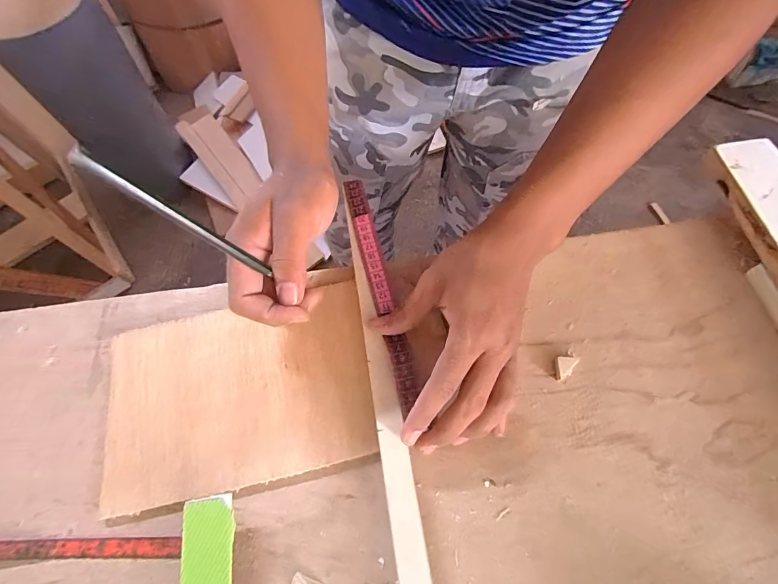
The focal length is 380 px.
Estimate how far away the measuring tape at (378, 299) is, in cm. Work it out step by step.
Edges: (349, 181), (412, 405)
Physical size ≈ 20.0 cm
Apparent size = √((412 - 349)² + (405 - 181)²) = 233 px
Distance from the camera = focal length · physical size / apparent size = 380 · 20.0 / 233 = 32.6 cm
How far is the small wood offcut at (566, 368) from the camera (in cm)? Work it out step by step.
Edges: (563, 356), (563, 380)
Physical size ≈ 2.0 cm
Apparent size = 380 - 356 = 24 px
Distance from the camera = focal length · physical size / apparent size = 380 · 2.0 / 24 = 31.7 cm
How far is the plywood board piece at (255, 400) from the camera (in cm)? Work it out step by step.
Edges: (104, 433), (367, 372)
Physical size ≈ 22.0 cm
Apparent size = √((367 - 104)² + (433 - 372)²) = 270 px
Distance from the camera = focal length · physical size / apparent size = 380 · 22.0 / 270 = 31.0 cm
